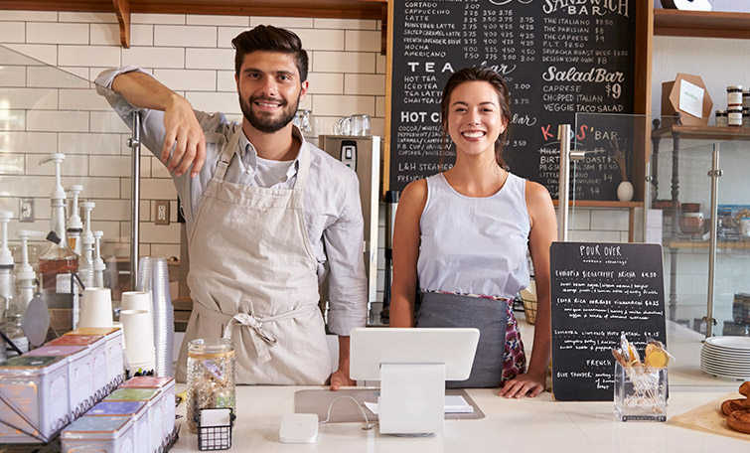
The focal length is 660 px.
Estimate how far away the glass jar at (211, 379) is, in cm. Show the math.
Opposite edges: (195, 339), (195, 432)
Real size ≈ 17.7 cm
Size in the image = 432 − 339 = 93 px
Depth = focal length × real size ÷ size in the image = 660 × 17.7 ÷ 93 = 125.6 cm
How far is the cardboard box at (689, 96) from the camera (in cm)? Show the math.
Opposite edges: (686, 73), (686, 126)
Real size ≈ 26.8 cm
Size in the image = 126 − 73 = 53 px
Depth = focal length × real size ÷ size in the image = 660 × 26.8 ÷ 53 = 333.7 cm
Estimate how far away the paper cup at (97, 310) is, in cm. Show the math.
Opposite edges: (95, 287), (95, 328)
Real size ≈ 7.8 cm
Size in the image = 328 − 287 = 41 px
Depth = focal length × real size ÷ size in the image = 660 × 7.8 ÷ 41 = 125.6 cm
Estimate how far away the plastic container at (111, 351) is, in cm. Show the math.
Opposite edges: (77, 328), (121, 382)
Real size ≈ 12.7 cm
Size in the image = √((121 − 77)² + (382 − 328)²) = 70 px
Depth = focal length × real size ÷ size in the image = 660 × 12.7 ÷ 70 = 119.7 cm
